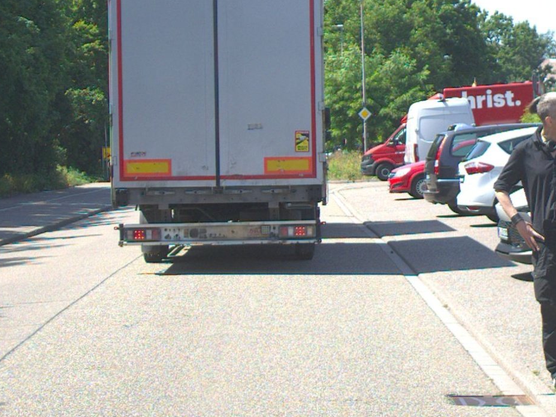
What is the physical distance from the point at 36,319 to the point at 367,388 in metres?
5.80

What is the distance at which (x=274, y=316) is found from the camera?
60.2 ft

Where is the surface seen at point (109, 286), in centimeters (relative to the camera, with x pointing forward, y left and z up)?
(2239, 184, -85)

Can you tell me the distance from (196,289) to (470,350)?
6.50 meters

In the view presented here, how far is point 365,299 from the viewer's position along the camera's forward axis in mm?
20611

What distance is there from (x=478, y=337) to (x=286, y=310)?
9.11 feet

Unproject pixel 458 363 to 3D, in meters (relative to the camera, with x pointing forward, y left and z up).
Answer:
(14.79, -1.30, -1.11)

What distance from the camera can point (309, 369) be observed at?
562 inches

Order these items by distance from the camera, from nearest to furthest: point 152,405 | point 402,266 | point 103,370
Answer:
point 152,405 < point 103,370 < point 402,266

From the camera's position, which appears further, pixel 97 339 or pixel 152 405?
pixel 97 339

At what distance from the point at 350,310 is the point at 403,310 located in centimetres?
50

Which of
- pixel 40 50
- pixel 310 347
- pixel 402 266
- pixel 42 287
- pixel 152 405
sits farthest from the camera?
pixel 40 50

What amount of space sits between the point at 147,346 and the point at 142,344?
0.46ft

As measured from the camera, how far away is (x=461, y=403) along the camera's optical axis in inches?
503

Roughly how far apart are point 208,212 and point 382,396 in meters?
14.6

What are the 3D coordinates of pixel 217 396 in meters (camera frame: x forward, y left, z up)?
(12.77, 0.38, -1.16)

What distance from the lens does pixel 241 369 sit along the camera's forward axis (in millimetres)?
14279

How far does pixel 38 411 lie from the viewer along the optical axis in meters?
12.0

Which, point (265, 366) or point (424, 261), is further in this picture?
point (424, 261)

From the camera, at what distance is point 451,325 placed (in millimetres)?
17835

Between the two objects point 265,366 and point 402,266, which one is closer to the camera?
point 265,366

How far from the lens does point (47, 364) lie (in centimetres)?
1466

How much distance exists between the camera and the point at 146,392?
1300cm
